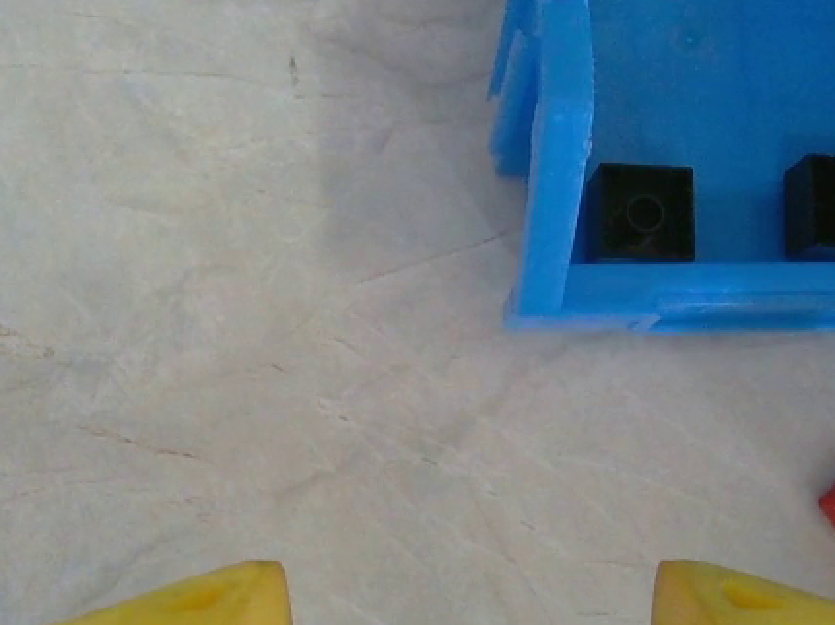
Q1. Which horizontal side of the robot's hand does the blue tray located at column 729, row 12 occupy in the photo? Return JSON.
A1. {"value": "right"}

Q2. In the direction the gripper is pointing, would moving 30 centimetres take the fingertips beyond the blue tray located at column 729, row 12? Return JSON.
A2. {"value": true}

